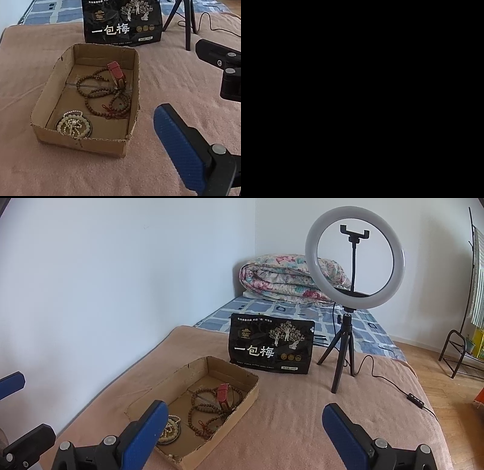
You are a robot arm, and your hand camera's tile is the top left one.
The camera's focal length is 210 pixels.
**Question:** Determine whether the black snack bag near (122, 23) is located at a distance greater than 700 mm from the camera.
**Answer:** No

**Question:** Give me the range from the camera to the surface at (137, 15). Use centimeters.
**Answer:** 57.1

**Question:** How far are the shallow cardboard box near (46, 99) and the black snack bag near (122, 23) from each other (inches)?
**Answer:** 12.7

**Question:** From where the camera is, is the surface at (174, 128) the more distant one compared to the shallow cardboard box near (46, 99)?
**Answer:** No

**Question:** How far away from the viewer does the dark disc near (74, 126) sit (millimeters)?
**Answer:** 384

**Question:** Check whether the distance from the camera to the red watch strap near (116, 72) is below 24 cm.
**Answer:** No

